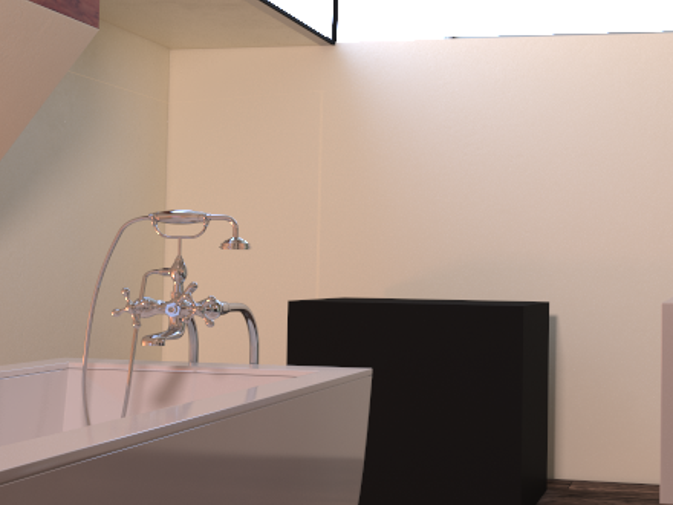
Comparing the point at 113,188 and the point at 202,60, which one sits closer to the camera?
the point at 113,188

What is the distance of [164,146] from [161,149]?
0.04 m

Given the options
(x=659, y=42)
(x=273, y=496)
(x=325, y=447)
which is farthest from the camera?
(x=659, y=42)

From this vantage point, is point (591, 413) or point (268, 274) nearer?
point (591, 413)

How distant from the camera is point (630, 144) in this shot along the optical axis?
19.0 ft

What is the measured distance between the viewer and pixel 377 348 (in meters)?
4.92

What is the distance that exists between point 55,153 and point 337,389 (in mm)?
2685

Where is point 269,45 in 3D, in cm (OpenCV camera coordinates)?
(-30, -95, 619)

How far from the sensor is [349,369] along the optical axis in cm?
316

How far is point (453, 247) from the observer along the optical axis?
597 centimetres

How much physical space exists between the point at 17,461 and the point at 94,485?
0.18 m

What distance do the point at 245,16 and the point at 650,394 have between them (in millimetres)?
2323

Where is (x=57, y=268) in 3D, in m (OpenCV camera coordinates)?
(-1.09, 0.06, 5.30)

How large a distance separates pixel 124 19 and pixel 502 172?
5.74ft

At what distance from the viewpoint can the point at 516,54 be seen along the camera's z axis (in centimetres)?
593

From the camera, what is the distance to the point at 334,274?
612 cm

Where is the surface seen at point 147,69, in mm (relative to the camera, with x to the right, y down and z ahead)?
(-853, -826, 6116)

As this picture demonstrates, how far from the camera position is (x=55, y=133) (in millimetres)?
5271

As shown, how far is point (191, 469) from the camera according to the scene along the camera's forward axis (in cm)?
211

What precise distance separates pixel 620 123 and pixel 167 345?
7.53 ft

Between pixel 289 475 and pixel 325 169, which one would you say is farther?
pixel 325 169

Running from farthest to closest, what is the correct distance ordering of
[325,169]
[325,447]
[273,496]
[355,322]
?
[325,169], [355,322], [325,447], [273,496]

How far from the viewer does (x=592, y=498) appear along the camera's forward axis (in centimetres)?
537
